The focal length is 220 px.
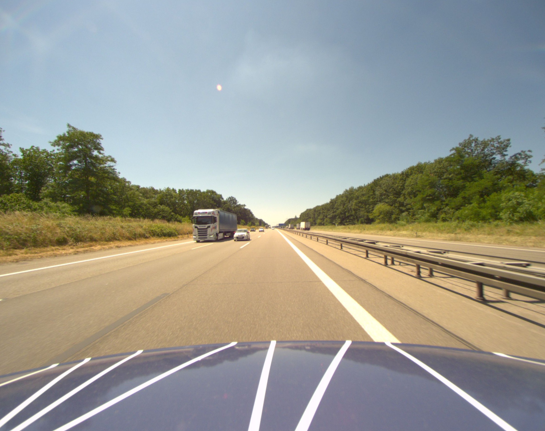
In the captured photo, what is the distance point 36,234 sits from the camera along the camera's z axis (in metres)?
15.4

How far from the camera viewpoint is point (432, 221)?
132 feet

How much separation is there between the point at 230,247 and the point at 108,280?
11228 millimetres

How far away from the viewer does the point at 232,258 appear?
38.8 ft

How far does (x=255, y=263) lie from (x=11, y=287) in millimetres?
8087

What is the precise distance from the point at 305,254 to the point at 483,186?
48692 mm

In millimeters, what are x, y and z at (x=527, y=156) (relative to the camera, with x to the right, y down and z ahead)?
(52066, -11866, 46127)

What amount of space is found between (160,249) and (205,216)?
7.43 m

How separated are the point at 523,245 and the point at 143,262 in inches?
1217

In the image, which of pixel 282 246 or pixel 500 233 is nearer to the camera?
pixel 282 246

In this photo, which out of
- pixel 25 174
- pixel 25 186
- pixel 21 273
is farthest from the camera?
pixel 25 174

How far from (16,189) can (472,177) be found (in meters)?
91.3

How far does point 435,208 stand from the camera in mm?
46383

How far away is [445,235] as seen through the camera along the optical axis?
1228 inches

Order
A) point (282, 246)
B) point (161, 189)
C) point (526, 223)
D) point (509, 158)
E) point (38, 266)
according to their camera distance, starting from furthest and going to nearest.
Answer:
point (161, 189)
point (509, 158)
point (526, 223)
point (282, 246)
point (38, 266)

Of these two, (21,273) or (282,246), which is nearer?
(21,273)

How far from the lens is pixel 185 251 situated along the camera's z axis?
52.7ft

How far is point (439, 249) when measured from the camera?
1567 centimetres

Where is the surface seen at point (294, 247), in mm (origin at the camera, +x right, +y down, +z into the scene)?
(1624, 2442, 16457)

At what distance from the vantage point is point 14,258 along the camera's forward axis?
1271cm

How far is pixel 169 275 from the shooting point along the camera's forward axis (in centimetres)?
797

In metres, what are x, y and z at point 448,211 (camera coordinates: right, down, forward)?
(35.77, -0.72, 45.20)

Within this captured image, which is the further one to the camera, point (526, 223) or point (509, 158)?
point (509, 158)
